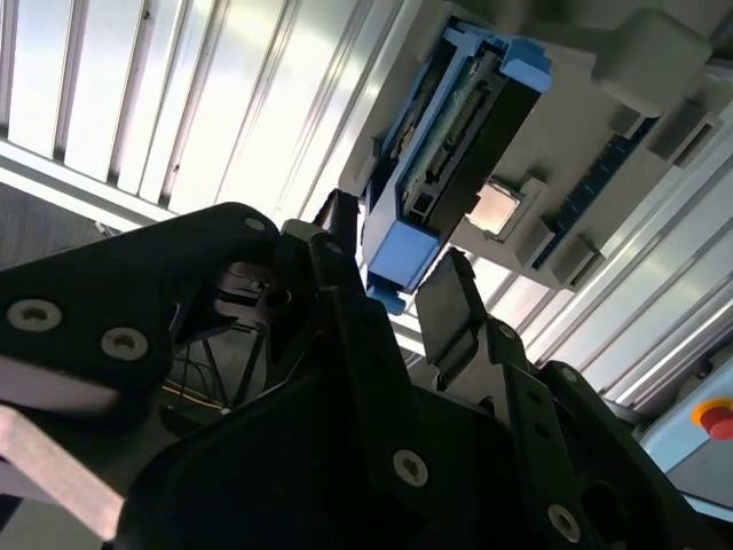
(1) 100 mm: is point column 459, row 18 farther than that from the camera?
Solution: Yes
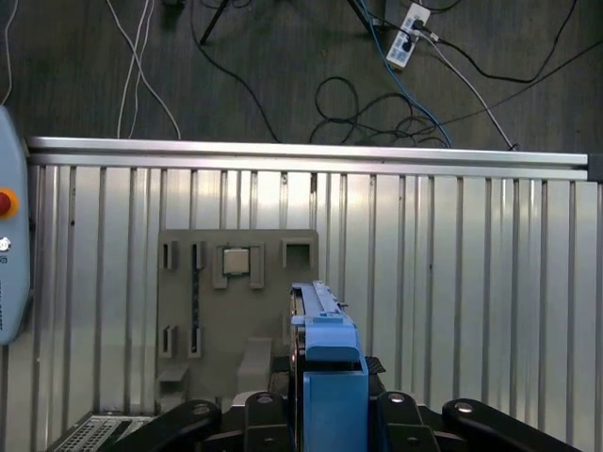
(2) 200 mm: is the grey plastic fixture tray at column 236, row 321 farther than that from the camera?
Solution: Yes
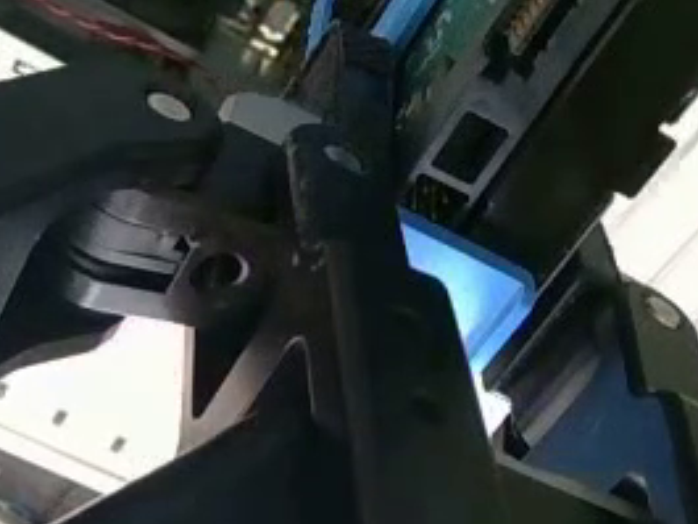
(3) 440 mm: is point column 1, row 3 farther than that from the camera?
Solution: No
